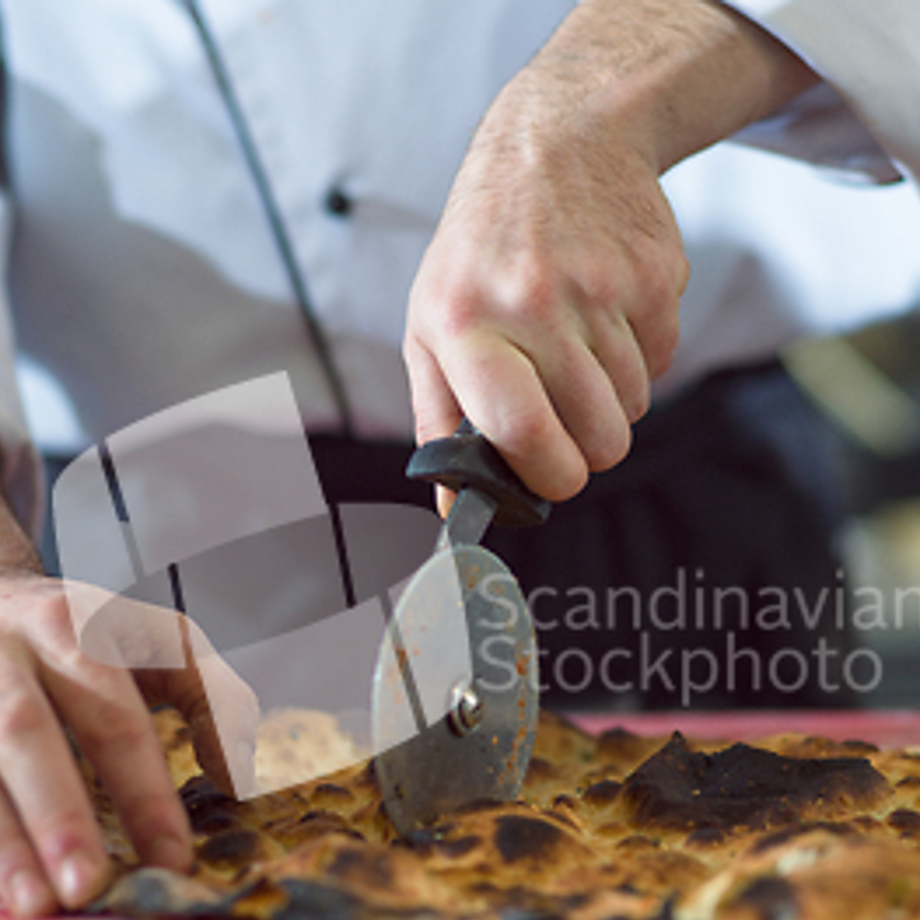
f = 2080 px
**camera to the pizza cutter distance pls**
61.6cm

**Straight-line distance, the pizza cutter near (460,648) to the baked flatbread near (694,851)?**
9.2cm

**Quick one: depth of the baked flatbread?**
61.5cm

